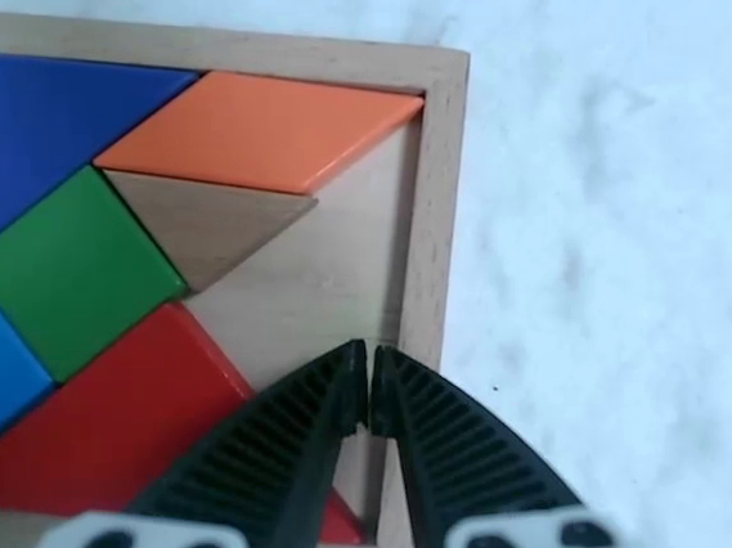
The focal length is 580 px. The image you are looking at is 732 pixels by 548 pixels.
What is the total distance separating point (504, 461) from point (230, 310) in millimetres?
75

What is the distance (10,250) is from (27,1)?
2.53 inches

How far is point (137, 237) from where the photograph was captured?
0.136 meters

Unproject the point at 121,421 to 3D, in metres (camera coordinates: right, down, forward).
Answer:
(-0.055, 0.033, 0.133)

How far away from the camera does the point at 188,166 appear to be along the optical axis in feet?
0.456

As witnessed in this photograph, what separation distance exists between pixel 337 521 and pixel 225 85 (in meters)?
0.106

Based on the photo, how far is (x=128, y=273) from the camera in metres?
0.135

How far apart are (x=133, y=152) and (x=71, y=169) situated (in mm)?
15

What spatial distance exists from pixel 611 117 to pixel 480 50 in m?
0.037

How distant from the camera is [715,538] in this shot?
13.9 cm

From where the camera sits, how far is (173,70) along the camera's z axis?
145 millimetres

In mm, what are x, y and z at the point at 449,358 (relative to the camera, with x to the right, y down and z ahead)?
(21, 21, 142)

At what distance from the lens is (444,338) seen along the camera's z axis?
0.143 meters

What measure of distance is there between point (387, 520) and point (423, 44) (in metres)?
0.116

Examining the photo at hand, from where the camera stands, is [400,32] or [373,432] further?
[400,32]

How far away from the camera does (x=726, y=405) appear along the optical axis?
14.0 cm

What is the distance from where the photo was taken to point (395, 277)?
14.2 cm

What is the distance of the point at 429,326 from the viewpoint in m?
0.137

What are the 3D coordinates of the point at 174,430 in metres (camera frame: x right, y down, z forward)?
(-0.043, 0.035, 0.133)
